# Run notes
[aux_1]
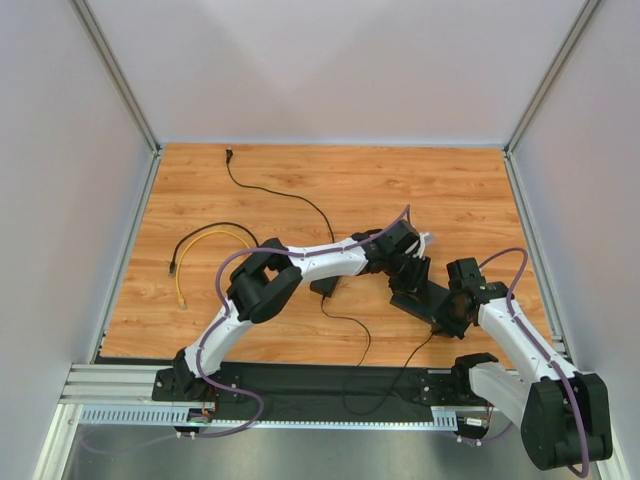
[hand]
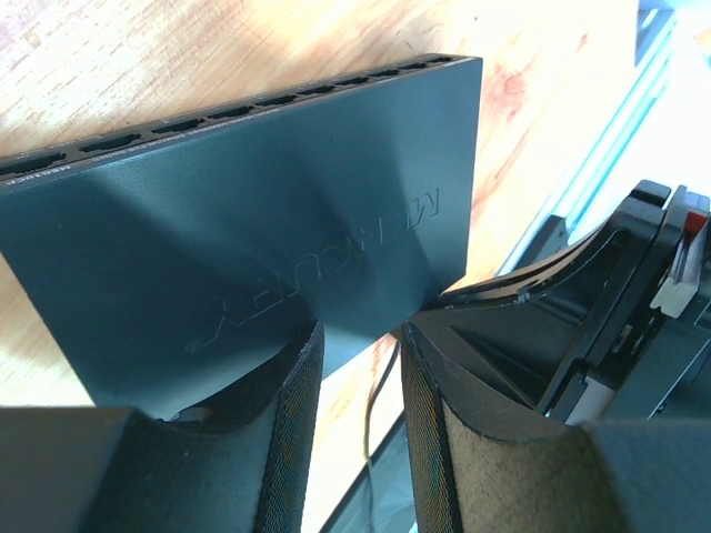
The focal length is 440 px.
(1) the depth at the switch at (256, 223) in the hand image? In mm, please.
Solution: 117mm
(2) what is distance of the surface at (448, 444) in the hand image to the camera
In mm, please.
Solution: 68mm
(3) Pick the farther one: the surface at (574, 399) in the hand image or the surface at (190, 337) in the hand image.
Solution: the surface at (574, 399) in the hand image
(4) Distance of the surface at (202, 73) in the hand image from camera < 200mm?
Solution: yes
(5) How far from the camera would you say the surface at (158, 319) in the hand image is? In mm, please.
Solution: 106mm
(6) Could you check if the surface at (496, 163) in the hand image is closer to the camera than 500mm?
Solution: yes
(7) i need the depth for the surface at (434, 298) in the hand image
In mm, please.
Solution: 203mm
